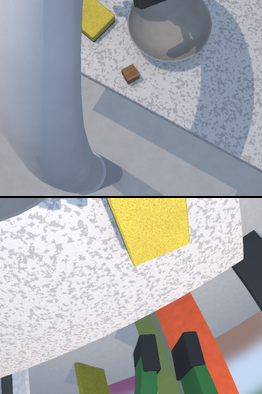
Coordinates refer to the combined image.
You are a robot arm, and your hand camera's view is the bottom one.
Question: Are the gripper fingertips closer than 70 mm to the sponge? Return a boolean.
Answer: False

